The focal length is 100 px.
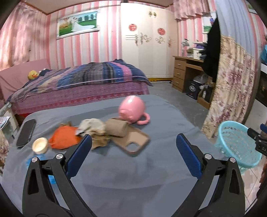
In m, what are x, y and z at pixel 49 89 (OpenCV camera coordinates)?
(-0.928, -0.183, 0.846)

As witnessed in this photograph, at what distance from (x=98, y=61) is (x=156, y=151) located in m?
2.93

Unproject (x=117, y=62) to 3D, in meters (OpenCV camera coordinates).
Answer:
(-0.330, -0.922, 2.019)

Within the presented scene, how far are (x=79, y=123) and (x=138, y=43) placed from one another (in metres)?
2.38

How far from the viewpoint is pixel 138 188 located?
0.15 meters

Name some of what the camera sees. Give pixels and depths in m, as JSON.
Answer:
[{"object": "pink mug", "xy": [132, 109], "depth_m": 0.302}, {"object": "grey table", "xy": [133, 180], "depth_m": 0.165}]

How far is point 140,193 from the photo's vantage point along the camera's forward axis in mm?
139

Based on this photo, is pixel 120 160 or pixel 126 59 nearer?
pixel 120 160

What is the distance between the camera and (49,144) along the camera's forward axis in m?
0.21

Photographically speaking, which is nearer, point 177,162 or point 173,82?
point 177,162

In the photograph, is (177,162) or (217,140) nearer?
(177,162)

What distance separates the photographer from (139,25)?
189.1cm

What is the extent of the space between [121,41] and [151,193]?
2.48 m

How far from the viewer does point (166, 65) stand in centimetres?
252.6

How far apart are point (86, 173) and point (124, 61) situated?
230.3 cm

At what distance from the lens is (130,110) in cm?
29.9

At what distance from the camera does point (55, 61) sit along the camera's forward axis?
2.17 metres

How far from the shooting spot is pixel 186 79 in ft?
5.97
